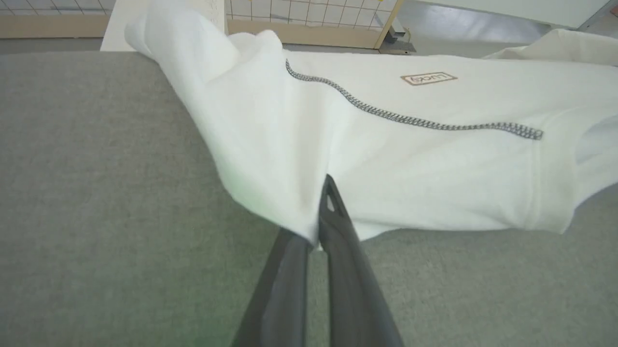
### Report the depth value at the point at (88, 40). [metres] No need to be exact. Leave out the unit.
0.63

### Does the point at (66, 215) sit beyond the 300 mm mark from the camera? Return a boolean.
False

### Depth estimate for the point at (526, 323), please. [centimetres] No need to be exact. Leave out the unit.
13

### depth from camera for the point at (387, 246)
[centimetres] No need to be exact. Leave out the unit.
14

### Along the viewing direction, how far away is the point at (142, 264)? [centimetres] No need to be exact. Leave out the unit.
12

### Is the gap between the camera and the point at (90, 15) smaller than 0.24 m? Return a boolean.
False

